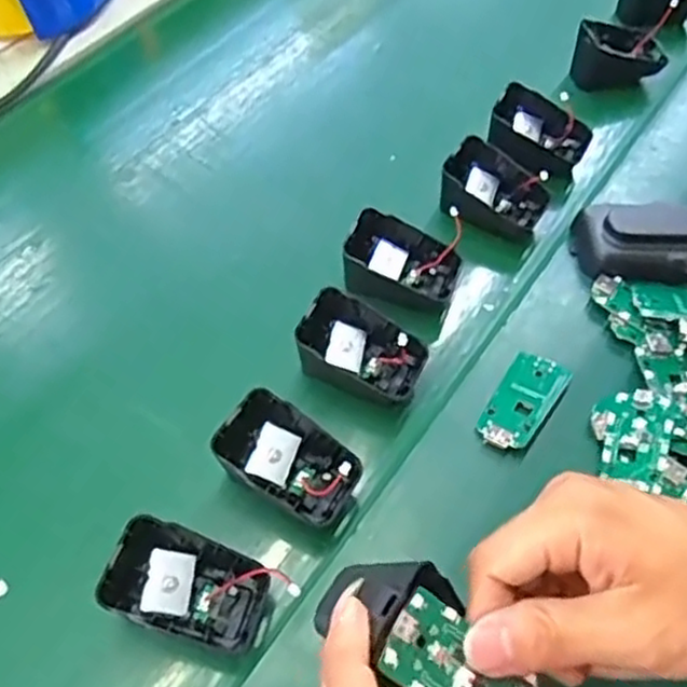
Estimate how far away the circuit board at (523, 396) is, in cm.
41.2
